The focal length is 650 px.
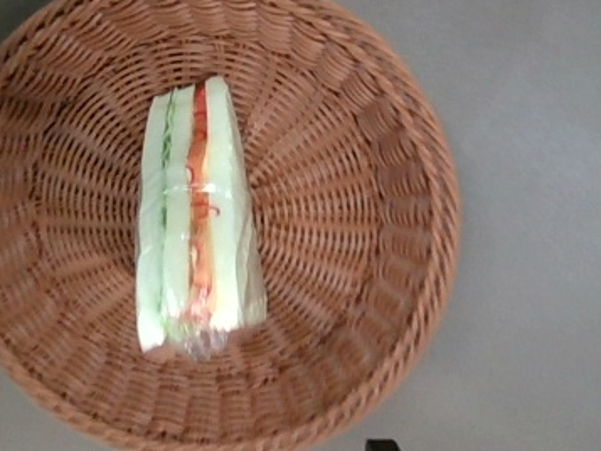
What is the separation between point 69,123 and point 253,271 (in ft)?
0.49

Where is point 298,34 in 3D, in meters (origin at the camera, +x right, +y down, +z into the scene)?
(-0.001, -0.104, 0.352)

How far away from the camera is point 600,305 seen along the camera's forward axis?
43.4 cm

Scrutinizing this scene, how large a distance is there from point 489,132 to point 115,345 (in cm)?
27.5

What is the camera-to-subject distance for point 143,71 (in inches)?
14.94

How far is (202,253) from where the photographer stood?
310 mm

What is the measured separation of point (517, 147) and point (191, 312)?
0.752ft

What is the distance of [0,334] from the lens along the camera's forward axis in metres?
0.38

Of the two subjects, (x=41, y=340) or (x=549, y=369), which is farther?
(x=549, y=369)

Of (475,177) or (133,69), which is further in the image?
(475,177)

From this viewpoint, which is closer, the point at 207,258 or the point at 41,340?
the point at 207,258

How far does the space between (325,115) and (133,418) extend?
22.1 centimetres

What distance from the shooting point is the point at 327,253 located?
407 mm

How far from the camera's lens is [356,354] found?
404mm

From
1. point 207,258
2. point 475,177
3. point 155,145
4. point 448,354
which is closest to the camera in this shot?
point 207,258

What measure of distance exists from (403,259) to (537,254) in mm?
96

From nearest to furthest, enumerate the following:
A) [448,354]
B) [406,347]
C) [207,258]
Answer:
1. [207,258]
2. [406,347]
3. [448,354]

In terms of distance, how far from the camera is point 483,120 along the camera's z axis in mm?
401

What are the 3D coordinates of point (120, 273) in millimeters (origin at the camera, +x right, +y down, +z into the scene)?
(-115, 30, 412)

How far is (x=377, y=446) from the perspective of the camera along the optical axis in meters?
0.14

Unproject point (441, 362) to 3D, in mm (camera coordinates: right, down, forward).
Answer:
(94, 91, 445)

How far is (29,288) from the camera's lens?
0.40 meters

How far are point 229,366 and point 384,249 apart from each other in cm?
12.7
